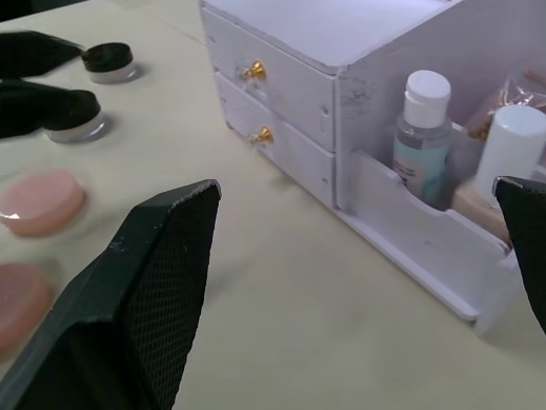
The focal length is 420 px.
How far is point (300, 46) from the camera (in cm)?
24.3
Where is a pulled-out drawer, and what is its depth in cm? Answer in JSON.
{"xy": [290, 150], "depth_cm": 30.5}
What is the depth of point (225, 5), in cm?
30.0
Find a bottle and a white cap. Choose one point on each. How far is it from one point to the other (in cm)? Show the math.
Bottle: pixel (423, 123), depth: about 22.1 cm
White cap: pixel (428, 89), depth: about 21.7 cm
Offset in the image plane: about 1.8 cm
Depth offset = 22.1 - 21.7 = 0.4 cm
Straight-line distance = sqrt(offset in the image plane^2 + depth offset^2) = sqrt(1.8^2 + 0.4^2) = 1.8 cm
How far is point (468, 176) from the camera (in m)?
0.234
